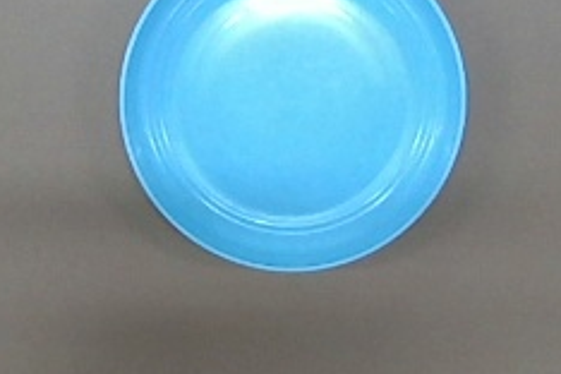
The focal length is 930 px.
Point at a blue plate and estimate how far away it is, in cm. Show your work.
Pixel: (296, 94)
Edges: (121, 99), (466, 99)
Apparent size = 466 - 121 = 345 px
Actual size ≈ 19.7 cm
Distance from the camera = focal length * actual size / apparent size = 930 * 19.7 / 345 = 53.1 cm
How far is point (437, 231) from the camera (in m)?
0.570
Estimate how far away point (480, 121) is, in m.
0.557
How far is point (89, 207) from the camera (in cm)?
56.7
